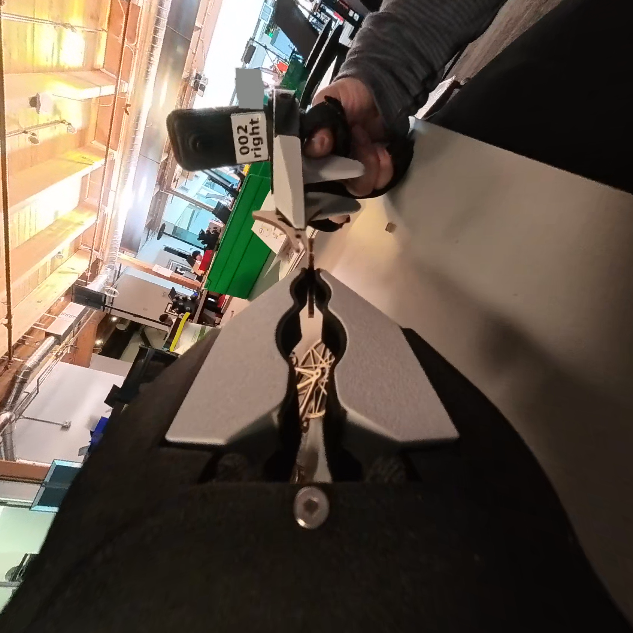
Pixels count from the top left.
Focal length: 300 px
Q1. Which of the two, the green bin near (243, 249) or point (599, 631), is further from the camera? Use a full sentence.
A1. As for the green bin near (243, 249) and point (599, 631), the farther away is the green bin near (243, 249).

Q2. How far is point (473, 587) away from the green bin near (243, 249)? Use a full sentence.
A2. distance from point (473, 587) to the green bin near (243, 249) is roughly 64.6cm

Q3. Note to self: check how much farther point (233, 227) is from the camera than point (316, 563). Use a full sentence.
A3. From the viewpoint, point (233, 227) is farther than point (316, 563) by approximately 55.6cm.

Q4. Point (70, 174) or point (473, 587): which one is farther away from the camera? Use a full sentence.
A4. Seen from the camera, of point (70, 174) and point (473, 587) the further one is point (70, 174).

